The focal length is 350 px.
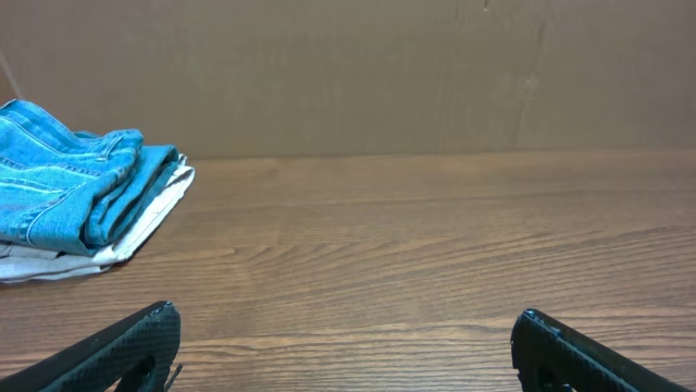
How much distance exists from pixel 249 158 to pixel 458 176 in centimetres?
35.0

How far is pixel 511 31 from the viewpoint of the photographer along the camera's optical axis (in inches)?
21.60

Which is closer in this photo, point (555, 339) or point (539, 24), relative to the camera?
point (555, 339)

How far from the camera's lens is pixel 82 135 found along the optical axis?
0.48 m

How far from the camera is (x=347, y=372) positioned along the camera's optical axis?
0.27m

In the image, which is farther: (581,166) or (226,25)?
(581,166)

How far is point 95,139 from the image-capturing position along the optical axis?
46.2 centimetres

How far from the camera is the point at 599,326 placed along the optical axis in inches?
12.12

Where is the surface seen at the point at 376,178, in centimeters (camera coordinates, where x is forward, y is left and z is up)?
(55.4, -4.3, 3.0)

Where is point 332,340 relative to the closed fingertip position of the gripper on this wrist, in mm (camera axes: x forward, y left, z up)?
(198, 13, -85)

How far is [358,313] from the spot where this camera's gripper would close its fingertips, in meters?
0.23

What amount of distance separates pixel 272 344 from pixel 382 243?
171mm

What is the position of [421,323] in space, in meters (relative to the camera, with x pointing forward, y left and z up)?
(0.309, -0.063, -0.111)

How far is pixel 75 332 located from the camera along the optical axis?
295mm

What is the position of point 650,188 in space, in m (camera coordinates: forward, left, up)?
(0.532, -0.459, 0.013)

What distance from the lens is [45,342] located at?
28.6 centimetres

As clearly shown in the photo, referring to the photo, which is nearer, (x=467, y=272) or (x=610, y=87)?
(x=467, y=272)

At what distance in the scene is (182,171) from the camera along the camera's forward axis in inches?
19.95

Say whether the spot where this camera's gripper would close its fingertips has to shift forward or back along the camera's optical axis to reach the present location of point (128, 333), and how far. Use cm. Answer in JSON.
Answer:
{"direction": "back", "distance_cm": 2.1}

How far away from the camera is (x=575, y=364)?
0.07 metres

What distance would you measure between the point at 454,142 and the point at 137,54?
1.725 ft

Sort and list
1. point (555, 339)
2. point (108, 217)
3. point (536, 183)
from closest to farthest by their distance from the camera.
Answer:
point (555, 339)
point (108, 217)
point (536, 183)

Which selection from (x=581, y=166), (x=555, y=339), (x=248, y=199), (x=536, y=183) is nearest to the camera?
(x=555, y=339)

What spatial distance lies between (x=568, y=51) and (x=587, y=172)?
0.20 m

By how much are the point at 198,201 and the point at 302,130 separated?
209mm

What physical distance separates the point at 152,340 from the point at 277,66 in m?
0.52

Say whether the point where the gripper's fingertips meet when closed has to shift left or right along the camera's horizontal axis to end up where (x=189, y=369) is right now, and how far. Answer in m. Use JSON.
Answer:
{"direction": "left", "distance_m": 0.121}
